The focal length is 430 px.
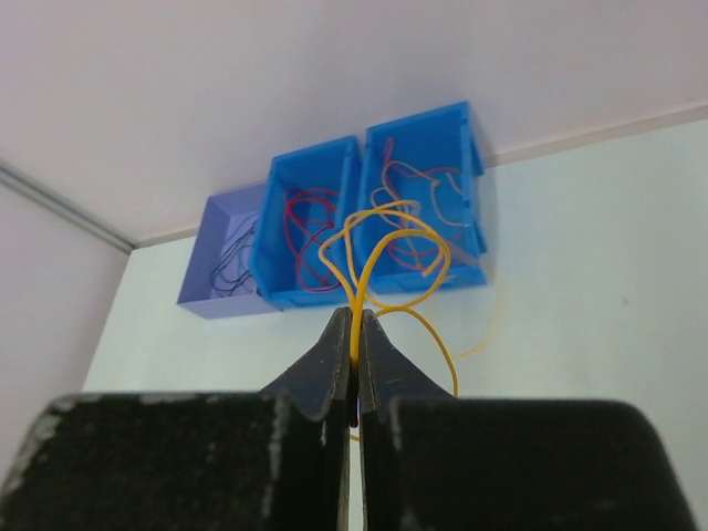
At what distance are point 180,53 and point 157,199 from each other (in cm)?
36.4

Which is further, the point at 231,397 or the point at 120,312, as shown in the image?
the point at 120,312

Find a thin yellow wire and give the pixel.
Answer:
[389,238]

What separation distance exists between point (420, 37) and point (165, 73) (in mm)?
344

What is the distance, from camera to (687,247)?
1.607 feet

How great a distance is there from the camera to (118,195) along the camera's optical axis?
84.0 cm

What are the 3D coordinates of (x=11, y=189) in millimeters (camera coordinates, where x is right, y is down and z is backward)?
(-648, -147, -797)

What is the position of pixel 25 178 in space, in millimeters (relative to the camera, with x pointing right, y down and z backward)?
(-624, -168, -802)

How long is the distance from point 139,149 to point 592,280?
2.334 ft

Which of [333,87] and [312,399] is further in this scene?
[333,87]

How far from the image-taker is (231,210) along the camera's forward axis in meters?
0.84

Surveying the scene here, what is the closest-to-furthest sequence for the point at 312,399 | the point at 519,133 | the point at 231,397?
the point at 231,397 → the point at 312,399 → the point at 519,133

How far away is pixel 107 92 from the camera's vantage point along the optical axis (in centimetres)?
61.5

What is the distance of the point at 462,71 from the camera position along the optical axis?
0.55 m

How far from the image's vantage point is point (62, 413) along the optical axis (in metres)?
0.03

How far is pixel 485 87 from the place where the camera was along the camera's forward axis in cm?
57.1

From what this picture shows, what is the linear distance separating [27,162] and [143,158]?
0.744 ft

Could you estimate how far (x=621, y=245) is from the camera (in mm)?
522
